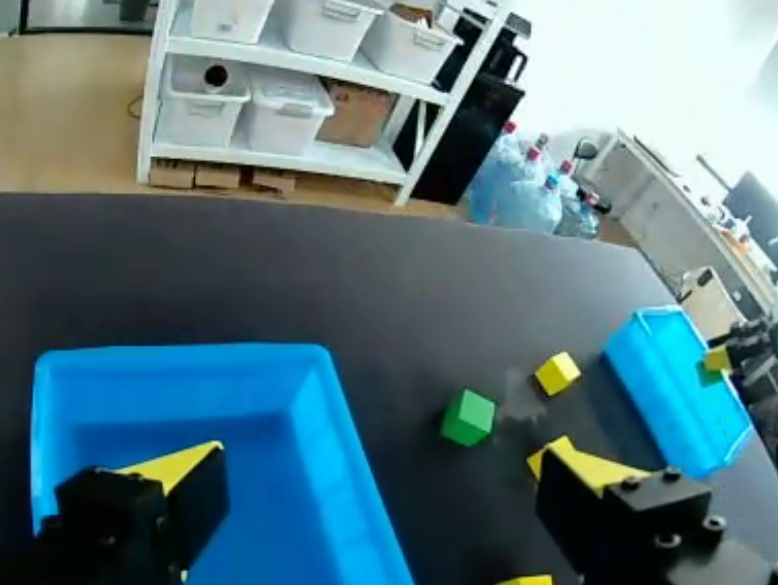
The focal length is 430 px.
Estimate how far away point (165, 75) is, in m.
1.182
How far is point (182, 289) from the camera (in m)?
0.319
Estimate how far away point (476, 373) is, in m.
0.391
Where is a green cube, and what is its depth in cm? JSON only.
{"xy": [470, 417], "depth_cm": 31.7}
